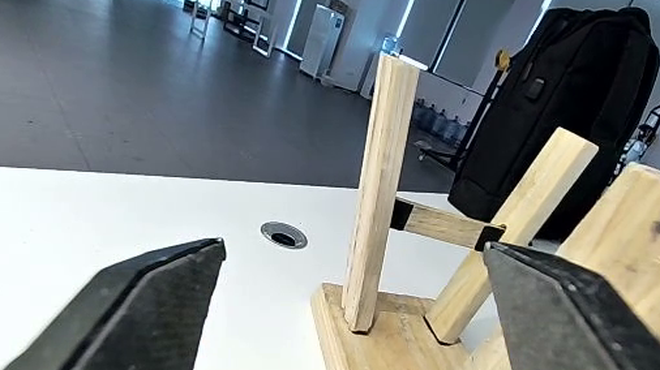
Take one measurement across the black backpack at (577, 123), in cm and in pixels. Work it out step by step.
True size ~ 26.1 cm
Edge pixels: (499, 85), (623, 146)
Size in pixels = sqrt((623 - 499)**2 + (146 - 85)**2) = 138 px
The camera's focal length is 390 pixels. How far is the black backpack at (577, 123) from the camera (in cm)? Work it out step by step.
Depth = focal length * true size / size in pixels = 390 * 26.1 / 138 = 73.8 cm
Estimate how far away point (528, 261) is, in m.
0.080
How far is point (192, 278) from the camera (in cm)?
8.5
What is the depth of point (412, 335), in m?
0.355
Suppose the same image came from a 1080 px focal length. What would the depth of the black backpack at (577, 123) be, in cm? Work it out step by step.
Depth = focal length * true size / size in pixels = 1080 * 26.1 / 138 = 204.3 cm
